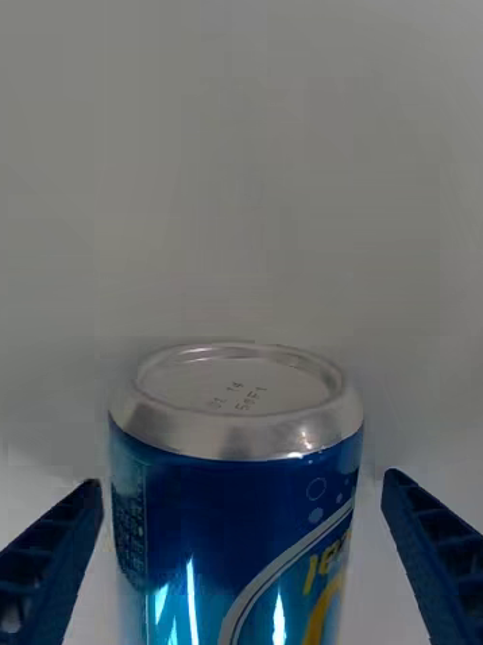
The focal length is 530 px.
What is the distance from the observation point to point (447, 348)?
135 mm

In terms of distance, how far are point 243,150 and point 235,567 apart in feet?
0.302

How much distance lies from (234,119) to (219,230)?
0.025m

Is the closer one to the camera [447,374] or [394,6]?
[394,6]

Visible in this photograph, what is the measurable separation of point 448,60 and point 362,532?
12.2 centimetres

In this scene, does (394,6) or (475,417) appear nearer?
(394,6)

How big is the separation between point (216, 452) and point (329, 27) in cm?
9.4

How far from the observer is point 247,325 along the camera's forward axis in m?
0.134

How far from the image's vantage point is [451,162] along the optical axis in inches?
4.86

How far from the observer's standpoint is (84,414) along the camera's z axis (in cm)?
14.2

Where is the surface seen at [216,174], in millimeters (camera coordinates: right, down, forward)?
(-6, -35, 126)

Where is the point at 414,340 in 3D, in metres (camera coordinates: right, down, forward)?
(0.044, 0.005, 0.134)

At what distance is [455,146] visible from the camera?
0.123m

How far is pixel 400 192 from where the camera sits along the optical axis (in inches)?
4.94

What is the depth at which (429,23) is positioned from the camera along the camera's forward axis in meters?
0.116

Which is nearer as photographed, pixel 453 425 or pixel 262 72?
pixel 262 72

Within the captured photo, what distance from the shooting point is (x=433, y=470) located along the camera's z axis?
143 mm
